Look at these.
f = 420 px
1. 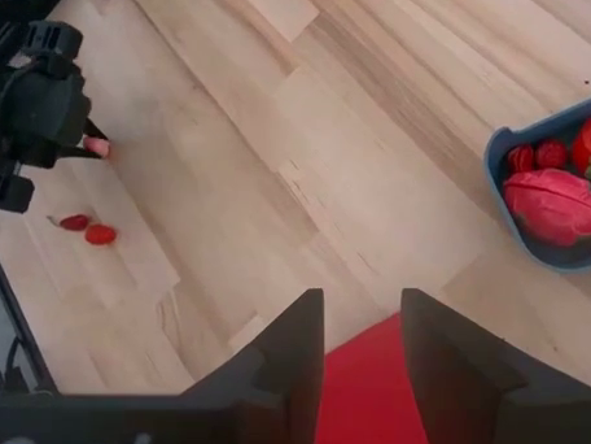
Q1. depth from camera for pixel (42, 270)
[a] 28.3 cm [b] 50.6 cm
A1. b

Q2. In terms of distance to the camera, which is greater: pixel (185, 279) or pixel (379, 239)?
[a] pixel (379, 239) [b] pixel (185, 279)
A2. b

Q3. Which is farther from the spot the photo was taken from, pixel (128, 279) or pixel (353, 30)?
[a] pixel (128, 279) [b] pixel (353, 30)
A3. a

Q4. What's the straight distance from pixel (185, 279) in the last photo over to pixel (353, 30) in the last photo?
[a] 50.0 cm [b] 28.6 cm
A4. b

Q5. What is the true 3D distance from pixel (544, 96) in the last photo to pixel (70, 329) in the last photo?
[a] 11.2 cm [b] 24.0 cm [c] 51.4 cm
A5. c

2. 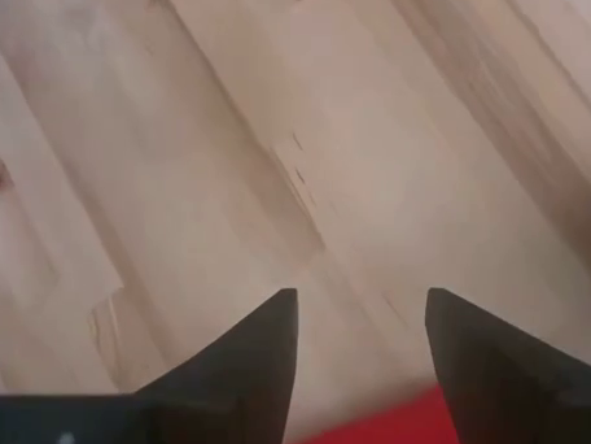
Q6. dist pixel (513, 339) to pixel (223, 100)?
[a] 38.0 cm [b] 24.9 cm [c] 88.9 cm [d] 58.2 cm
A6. b

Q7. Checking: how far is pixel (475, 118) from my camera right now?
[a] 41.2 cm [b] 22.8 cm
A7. b

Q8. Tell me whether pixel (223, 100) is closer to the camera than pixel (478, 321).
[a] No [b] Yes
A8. a

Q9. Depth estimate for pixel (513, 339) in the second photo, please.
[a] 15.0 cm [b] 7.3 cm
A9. b

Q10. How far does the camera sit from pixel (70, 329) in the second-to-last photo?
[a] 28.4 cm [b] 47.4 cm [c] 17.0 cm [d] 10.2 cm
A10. b

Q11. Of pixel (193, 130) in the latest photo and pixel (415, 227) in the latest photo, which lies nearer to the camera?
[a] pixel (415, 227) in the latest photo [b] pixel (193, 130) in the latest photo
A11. a

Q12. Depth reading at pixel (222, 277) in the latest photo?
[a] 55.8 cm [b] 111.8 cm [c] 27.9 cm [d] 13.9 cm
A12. c

